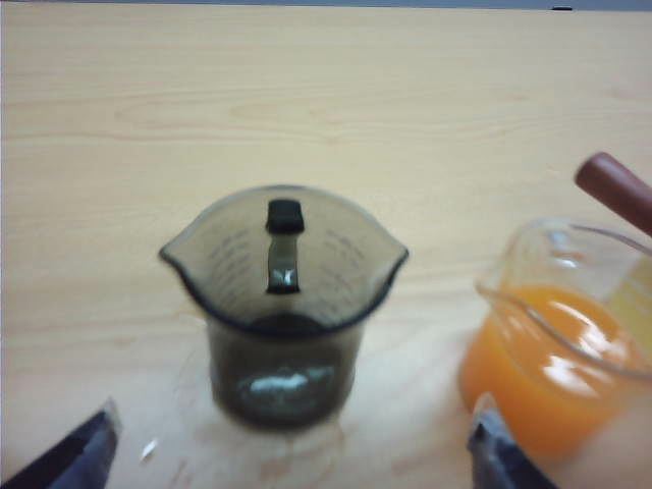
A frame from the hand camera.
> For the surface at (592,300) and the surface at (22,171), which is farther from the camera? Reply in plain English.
Comparing the surface at (592,300) with the surface at (22,171), the object at greater depth is the surface at (22,171).
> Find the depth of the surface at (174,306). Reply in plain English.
The photo places the surface at (174,306) at a depth of 0.183 meters.
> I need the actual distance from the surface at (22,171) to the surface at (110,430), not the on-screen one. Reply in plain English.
The straight-line distance between the surface at (22,171) and the surface at (110,430) is 0.193 meters.
